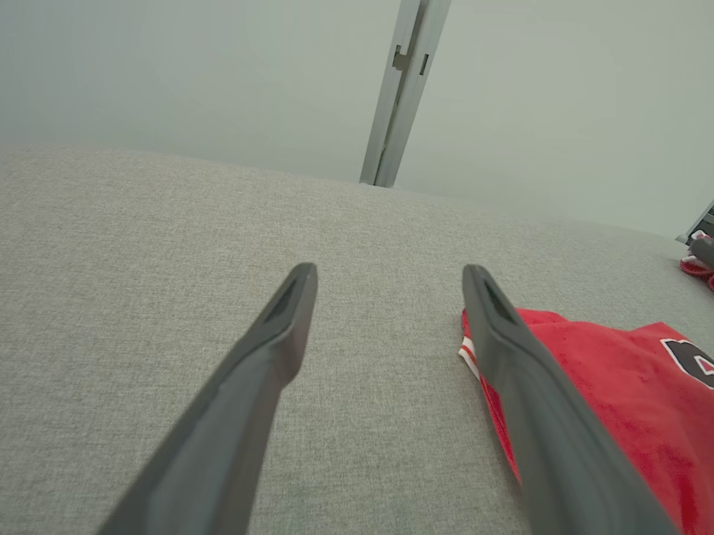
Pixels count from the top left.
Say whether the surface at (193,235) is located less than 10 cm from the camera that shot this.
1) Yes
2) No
2
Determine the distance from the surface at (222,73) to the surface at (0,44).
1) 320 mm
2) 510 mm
1
